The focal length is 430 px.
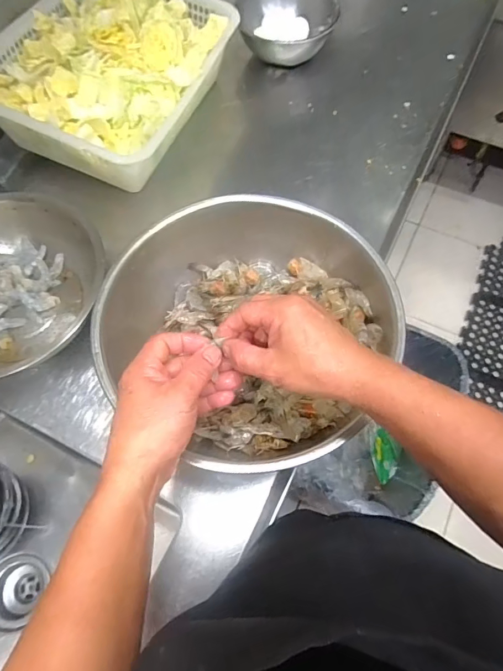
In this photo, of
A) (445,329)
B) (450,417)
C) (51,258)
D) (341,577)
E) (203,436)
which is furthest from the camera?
(445,329)

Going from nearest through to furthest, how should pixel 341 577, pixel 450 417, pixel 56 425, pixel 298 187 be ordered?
pixel 341 577 < pixel 450 417 < pixel 56 425 < pixel 298 187

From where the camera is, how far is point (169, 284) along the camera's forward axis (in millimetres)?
562

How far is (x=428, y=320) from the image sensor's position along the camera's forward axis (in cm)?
147.7

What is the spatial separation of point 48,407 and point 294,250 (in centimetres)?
37.7

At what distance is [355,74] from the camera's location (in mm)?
793

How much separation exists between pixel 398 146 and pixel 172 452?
0.650 m

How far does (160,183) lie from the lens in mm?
702

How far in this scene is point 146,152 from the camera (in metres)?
0.601

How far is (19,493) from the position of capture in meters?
0.727

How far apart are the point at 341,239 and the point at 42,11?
23.60 inches

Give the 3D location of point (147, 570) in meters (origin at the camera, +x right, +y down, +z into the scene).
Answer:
(-0.079, 0.178, 0.321)

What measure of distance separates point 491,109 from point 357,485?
121.4 cm

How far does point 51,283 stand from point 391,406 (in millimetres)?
498

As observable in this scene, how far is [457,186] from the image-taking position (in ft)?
5.156

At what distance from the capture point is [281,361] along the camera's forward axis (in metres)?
0.335

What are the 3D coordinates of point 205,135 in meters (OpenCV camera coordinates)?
(-0.078, -0.343, 0.729)

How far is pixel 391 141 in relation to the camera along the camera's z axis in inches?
28.57

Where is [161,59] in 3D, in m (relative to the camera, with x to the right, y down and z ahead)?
(-0.135, -0.416, 0.641)

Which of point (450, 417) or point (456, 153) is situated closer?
point (450, 417)

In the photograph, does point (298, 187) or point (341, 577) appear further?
point (298, 187)

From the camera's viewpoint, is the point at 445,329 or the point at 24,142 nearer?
the point at 24,142

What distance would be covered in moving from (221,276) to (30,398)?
288mm
